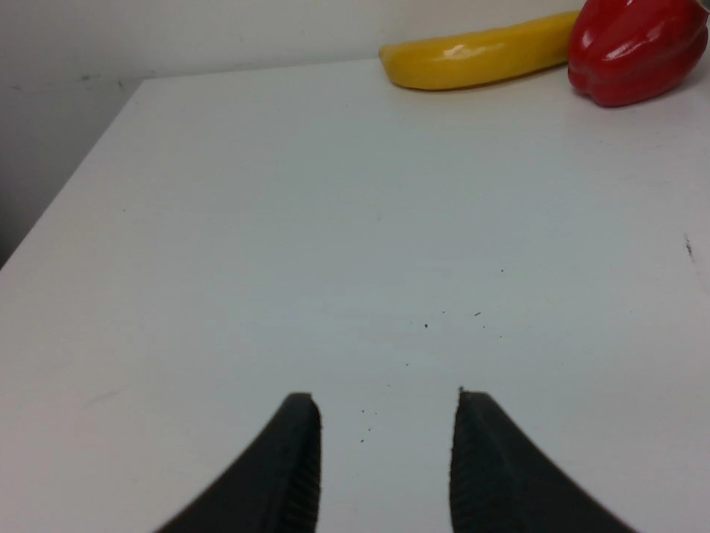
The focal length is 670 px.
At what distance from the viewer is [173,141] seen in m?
0.508

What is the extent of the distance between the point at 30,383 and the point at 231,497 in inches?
11.55

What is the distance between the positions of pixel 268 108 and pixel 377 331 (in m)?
0.267

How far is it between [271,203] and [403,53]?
0.562 feet

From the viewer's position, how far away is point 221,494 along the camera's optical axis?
0.082 metres

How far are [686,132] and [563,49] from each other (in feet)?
0.379

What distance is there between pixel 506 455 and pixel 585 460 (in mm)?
190

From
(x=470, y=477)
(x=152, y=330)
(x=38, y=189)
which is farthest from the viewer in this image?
(x=38, y=189)

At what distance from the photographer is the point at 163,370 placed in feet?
1.079

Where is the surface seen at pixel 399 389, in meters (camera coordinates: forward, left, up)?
(0.300, -0.020, -0.055)

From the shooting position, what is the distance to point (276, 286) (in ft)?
1.199

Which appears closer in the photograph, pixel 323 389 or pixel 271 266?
pixel 323 389

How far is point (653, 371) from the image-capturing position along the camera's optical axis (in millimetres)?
287

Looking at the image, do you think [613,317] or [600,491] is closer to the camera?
[600,491]

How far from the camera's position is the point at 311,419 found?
10.4 cm

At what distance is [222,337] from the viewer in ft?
1.116

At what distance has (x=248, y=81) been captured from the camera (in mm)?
570

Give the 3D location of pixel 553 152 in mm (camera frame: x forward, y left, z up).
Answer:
(425, -127, 73)

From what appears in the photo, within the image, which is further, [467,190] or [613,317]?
[467,190]

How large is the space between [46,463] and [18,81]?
448 millimetres

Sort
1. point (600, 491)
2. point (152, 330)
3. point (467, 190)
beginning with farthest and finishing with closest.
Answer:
point (467, 190), point (152, 330), point (600, 491)

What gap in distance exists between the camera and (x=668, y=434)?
10.37 inches

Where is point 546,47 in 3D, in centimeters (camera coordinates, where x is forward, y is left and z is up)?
(48.6, -13.9, 16.0)
